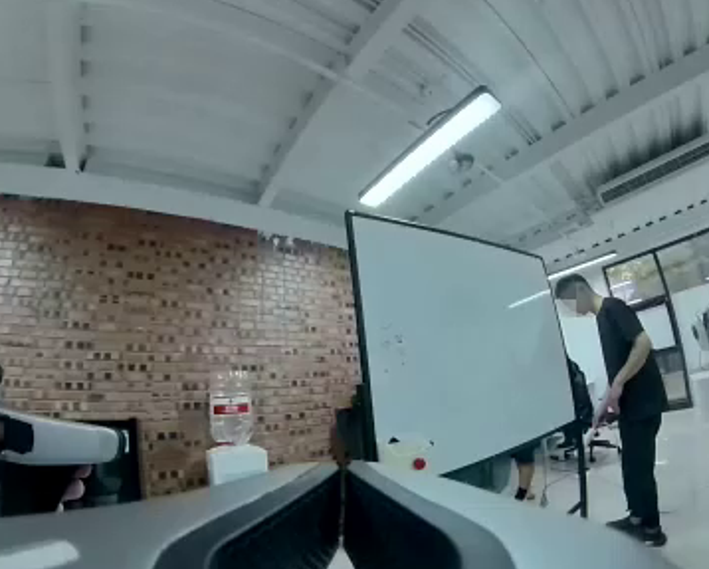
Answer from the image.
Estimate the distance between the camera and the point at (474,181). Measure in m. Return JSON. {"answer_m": 2.31}
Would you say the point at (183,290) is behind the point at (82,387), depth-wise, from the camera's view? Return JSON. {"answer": true}
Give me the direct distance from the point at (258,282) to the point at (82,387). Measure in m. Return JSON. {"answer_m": 1.20}
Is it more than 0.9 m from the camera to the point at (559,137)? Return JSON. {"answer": true}
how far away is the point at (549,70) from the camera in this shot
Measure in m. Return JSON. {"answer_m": 1.37}
